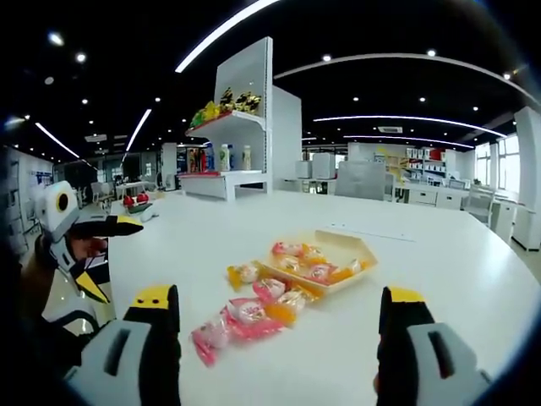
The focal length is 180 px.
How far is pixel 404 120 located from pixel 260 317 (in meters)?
6.096

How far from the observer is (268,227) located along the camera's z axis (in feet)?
1.850

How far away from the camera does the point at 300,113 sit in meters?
3.571

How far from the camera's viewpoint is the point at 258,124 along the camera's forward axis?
3.669 ft

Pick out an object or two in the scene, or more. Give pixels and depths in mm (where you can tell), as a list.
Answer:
- shallow beige bowl (359, 250): 333 mm
- white table (439, 279)

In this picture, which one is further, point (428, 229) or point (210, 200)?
point (210, 200)

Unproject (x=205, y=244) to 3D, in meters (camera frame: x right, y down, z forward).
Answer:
(-0.184, 0.104, 0.421)

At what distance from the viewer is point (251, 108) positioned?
110.9 centimetres

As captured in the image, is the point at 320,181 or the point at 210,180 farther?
the point at 320,181

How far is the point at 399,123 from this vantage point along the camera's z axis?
168.32 inches

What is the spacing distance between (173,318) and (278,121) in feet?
10.937

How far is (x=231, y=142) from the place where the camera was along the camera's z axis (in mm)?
1306

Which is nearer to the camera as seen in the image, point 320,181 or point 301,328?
point 301,328

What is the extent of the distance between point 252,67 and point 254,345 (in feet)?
5.262

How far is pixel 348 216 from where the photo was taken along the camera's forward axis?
666mm

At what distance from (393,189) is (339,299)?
7.100 feet

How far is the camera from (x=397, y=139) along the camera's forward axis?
4.791 meters

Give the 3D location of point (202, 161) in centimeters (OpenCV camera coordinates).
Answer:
(-61.1, -33.9, 132.4)
